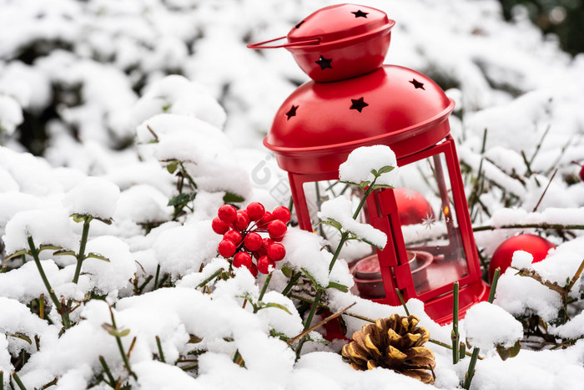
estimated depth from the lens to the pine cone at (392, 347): 0.415 meters
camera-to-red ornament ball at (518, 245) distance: 0.514 meters
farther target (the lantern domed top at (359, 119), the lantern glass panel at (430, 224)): the lantern glass panel
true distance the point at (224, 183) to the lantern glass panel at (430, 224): 0.150 meters
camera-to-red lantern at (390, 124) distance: 0.458 meters
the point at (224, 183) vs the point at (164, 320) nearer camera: the point at (164, 320)
